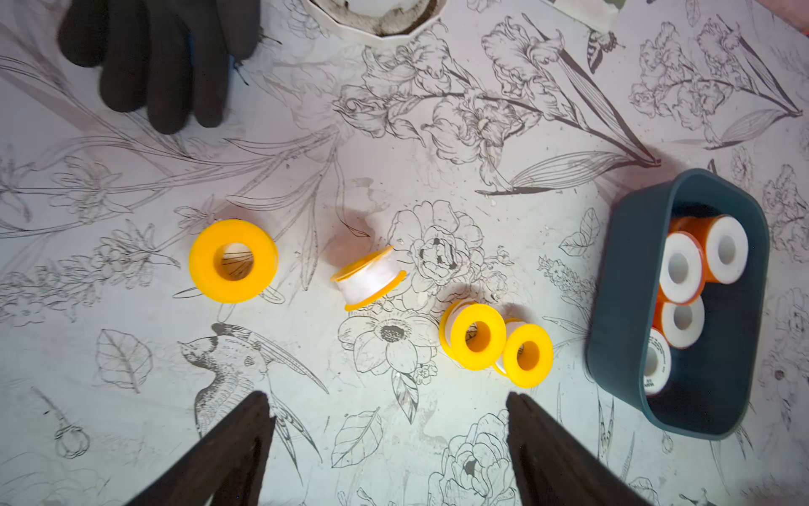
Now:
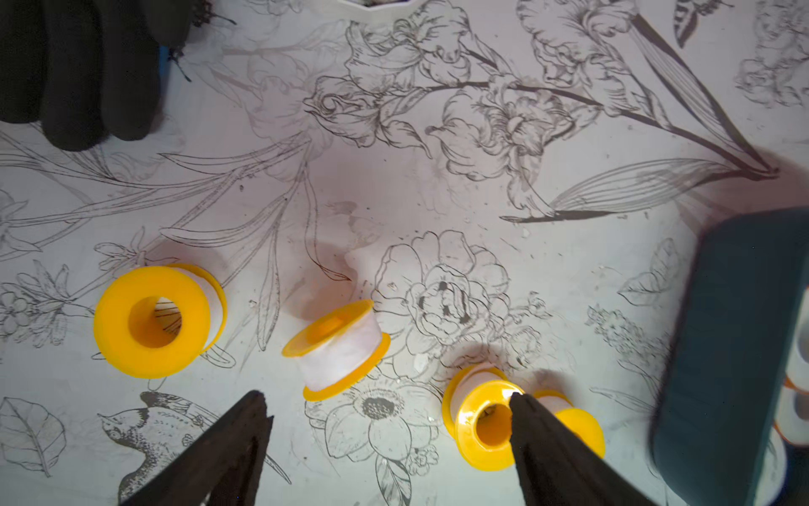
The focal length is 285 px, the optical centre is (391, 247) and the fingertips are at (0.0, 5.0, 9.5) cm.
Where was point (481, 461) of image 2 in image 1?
[470, 362]
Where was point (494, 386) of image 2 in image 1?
[478, 307]
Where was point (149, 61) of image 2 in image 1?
[224, 69]
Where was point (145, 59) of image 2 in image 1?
[222, 67]
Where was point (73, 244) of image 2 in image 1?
[157, 207]
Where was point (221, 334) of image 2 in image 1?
[274, 277]
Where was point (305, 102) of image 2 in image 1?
[333, 103]
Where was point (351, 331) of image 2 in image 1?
[382, 259]
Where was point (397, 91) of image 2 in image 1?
[400, 97]
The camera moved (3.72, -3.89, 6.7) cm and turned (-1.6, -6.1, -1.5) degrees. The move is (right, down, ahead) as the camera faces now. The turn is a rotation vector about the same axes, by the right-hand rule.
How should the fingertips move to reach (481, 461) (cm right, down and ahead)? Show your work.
Same point in image 1: (470, 362)
Lens distortion: small
Corrected for the turn = (470, 362) rotated by (1.6, 6.1, 1.5) degrees = (500, 359)
Parallax in y = 359 - 461 = -102 px
Pixels from centre = 359 - 247 = 112 px
Depth = (focal length * move down - pixels from centre * move ahead) / parallax = (285 * (-3.89) - 112 * 6.7) / (-102) = (-1108.65 - 750.4) / (-102) = -1859.05 / (-102) = 18.2 cm
Right of the camera: about 5.8 cm
Down from the camera: about 12.8 cm
Offset = (right, down, depth) - fingertips = (5.8, 12.8, 18.2) - (0.0, 5.0, 9.5) = (5.8, 7.8, 8.7) cm
Would the fingertips close on that exact spot? no
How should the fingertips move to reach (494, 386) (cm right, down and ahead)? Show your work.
Same point in image 1: (478, 307)
Lens distortion: small
Corrected for the turn = (478, 307) rotated by (1.6, 6.1, 1.5) degrees = (510, 304)
Parallax in y = 304 - 386 = -82 px
Pixels from centre = 304 - 247 = 57 px
Depth = (focal length * move down - pixels from centre * move ahead) / parallax = (285 * (-3.89) - 57 * 6.7) / (-82) = (-1108.65 - 381.9) / (-82) = -1490.55 / (-82) = 18.2 cm
Right of the camera: about 6.6 cm
Down from the camera: about 8.3 cm
Offset = (right, down, depth) - fingertips = (6.6, 8.3, 18.2) - (0.0, 5.0, 9.5) = (6.6, 3.3, 8.7) cm
Would the fingertips close on that exact spot? no
